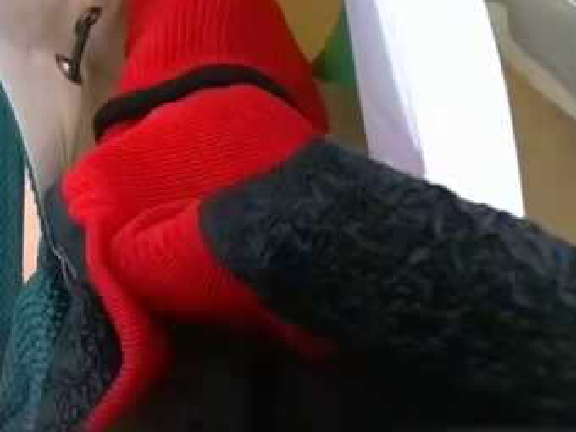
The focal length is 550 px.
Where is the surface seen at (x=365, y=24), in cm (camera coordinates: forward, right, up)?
(10.5, 1.4, 3.5)

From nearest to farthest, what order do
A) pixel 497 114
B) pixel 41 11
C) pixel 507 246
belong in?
pixel 507 246 < pixel 497 114 < pixel 41 11

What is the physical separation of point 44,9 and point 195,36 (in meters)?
0.040

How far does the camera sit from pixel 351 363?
67 mm

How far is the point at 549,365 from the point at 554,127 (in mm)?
89

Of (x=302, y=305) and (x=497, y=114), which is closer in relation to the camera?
(x=302, y=305)

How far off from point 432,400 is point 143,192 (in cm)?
5.1

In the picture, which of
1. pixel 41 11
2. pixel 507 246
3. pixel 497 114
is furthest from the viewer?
pixel 41 11

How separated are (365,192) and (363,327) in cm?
1.5

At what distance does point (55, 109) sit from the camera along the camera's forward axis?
123mm

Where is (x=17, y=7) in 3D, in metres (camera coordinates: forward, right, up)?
(0.116, -0.061, 0.047)

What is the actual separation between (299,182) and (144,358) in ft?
0.102

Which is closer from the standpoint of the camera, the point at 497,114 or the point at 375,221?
the point at 375,221

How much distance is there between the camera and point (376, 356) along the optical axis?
0.210ft

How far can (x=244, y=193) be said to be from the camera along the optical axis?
69mm

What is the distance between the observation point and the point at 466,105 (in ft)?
0.286

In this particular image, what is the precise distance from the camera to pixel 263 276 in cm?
6.5

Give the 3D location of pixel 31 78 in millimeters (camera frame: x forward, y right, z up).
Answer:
(118, -58, 31)

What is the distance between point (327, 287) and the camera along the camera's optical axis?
6.4cm

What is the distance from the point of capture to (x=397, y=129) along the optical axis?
97 millimetres

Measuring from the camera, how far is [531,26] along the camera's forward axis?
11.8cm

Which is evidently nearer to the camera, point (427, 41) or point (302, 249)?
point (302, 249)
